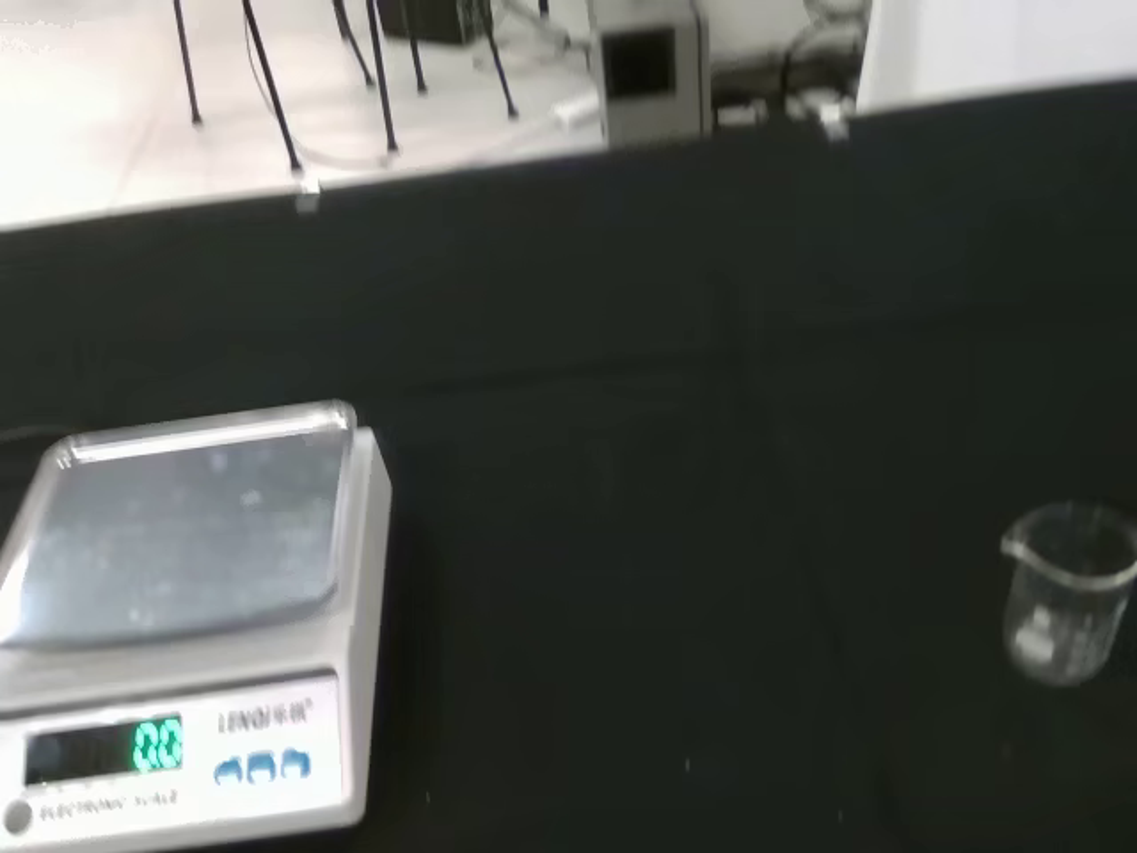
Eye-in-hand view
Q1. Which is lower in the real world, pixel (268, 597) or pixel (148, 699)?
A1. pixel (148, 699)

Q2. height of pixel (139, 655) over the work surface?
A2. approx. 2.0 in

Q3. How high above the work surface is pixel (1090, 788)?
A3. approx. 0.0 in

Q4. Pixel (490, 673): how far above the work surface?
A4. approx. 0.0 in

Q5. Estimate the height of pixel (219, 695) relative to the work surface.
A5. approx. 1.7 in

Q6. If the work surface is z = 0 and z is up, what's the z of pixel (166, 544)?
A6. approx. 2.6 in

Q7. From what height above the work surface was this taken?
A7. approx. 18.4 in

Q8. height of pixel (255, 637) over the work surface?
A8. approx. 2.1 in

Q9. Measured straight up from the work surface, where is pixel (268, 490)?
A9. approx. 2.7 in

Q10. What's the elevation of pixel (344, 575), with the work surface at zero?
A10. approx. 2.3 in

